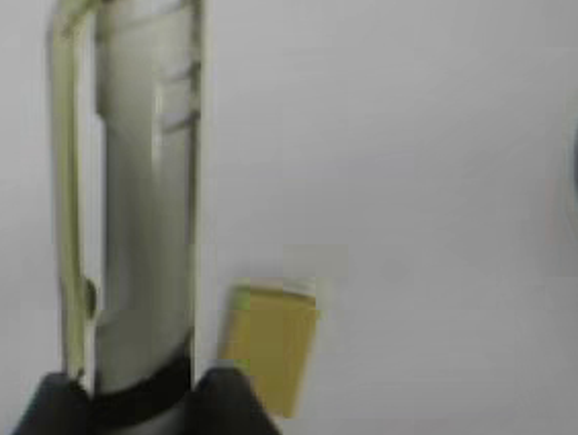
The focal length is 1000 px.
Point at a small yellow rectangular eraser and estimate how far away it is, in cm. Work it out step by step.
Pixel: (271, 323)
Endpoints: (223, 338), (305, 358)
Size in the image = sqrt((305 - 223)**2 + (358 - 338)**2) = 84 px
Actual size ~ 2.2 cm
Distance = focal length * actual size / size in the image = 1000 * 2.2 / 84 = 26.2 cm
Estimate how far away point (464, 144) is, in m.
0.26
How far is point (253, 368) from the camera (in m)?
0.26
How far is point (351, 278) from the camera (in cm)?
26.9
